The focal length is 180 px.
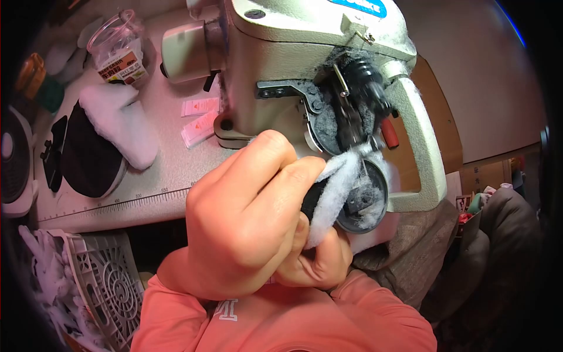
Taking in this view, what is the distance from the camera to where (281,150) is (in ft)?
0.280

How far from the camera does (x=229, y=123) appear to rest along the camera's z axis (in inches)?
8.01

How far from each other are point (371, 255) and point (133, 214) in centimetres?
40.7

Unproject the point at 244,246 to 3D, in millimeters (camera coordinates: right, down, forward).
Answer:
(-13, 29, 66)

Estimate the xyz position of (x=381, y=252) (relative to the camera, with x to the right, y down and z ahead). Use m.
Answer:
(0.183, 0.143, 0.260)

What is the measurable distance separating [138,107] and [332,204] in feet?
0.995

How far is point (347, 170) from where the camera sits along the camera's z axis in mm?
116

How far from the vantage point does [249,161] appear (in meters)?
0.079

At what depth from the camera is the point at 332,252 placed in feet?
0.386

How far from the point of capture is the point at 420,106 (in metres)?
0.094

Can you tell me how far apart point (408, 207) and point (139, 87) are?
422mm

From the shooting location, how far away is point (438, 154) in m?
0.089

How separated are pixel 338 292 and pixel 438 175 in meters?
0.259

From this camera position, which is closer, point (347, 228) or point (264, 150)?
point (264, 150)

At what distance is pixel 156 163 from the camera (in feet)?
0.751

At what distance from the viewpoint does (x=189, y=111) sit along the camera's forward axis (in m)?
0.249

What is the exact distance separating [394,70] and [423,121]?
0.141 feet

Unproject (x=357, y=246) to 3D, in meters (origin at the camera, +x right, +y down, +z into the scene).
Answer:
(0.098, 0.092, 0.194)

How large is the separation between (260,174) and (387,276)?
1.324 feet
